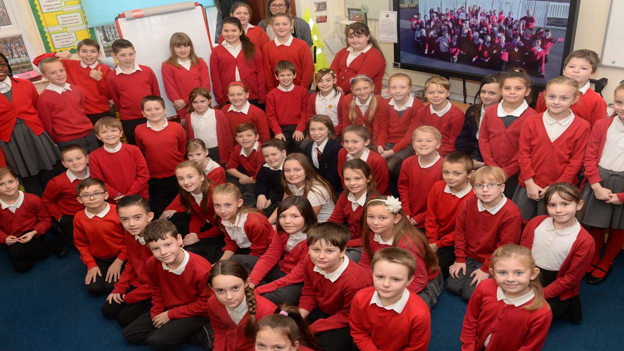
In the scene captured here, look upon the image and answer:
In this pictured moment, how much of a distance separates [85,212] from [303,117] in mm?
1956

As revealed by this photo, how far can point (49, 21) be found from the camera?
478 cm

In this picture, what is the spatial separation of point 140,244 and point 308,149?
1.57 m

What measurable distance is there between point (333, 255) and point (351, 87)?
1.97 meters

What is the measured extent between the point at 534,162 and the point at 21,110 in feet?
12.2

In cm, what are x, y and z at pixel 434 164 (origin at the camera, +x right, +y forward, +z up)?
(80, 309, 7)

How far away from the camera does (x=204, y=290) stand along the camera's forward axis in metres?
2.49

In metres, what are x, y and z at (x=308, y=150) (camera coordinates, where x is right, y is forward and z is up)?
(-0.03, 3.81, 0.20)

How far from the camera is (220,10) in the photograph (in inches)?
222

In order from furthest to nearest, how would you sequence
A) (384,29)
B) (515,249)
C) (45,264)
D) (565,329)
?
(384,29), (45,264), (565,329), (515,249)

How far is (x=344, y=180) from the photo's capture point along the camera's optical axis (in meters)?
2.95

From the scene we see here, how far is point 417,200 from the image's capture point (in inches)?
126

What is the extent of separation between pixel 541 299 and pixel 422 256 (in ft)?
2.20

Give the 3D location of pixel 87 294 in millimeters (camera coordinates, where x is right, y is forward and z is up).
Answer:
(-1550, 3193, -824)

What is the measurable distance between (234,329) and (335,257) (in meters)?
0.61

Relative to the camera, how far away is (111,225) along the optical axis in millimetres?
3063

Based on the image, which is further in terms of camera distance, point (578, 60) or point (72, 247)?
point (72, 247)

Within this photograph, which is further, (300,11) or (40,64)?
(300,11)

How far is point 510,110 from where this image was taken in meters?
3.11

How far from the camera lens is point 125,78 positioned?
4069 mm

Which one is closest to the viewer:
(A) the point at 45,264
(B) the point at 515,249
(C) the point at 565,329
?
(B) the point at 515,249

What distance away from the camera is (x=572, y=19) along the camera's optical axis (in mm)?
3384

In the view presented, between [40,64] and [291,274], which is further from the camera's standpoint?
[40,64]
